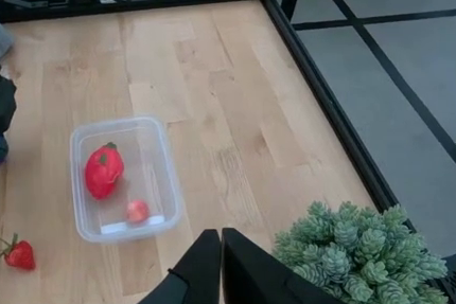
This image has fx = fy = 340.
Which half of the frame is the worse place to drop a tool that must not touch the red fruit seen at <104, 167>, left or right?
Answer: left
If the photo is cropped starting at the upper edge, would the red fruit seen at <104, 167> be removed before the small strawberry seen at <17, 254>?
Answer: yes
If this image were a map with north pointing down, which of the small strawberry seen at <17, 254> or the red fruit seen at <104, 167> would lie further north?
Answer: the small strawberry
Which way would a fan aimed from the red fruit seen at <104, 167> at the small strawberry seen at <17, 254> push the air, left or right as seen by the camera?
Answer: left
